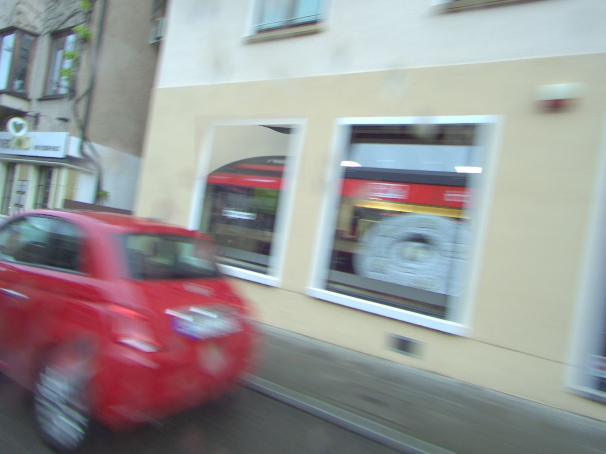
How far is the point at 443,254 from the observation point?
4816 millimetres

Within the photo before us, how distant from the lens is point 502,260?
4.43m

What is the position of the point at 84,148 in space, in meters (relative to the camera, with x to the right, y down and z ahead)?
(-5.68, -1.96, 9.61)

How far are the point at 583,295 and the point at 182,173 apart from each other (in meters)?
6.43

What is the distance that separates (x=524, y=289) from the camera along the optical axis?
169 inches

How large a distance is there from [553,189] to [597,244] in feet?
2.31

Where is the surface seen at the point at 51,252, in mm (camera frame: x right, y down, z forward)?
(-1878, 182, 2744)

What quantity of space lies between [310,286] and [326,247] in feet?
2.05

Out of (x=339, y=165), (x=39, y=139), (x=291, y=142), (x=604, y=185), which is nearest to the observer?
(x=604, y=185)

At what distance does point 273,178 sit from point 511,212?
3483mm

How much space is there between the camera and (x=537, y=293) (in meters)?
4.24

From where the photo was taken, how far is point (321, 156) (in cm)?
573

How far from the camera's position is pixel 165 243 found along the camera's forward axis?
295cm

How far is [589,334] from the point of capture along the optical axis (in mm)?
3966

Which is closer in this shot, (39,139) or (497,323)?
(497,323)

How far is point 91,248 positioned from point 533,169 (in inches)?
180

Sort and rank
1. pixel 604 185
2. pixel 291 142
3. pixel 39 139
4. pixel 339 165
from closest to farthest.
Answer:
pixel 604 185
pixel 339 165
pixel 291 142
pixel 39 139

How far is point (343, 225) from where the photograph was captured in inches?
629

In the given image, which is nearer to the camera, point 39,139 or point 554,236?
point 554,236

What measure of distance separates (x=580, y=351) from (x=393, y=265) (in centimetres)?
216

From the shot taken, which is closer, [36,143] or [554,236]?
[554,236]

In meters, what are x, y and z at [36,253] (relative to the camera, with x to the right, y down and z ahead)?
(-2.12, 0.20, 2.91)

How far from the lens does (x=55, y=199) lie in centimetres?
936
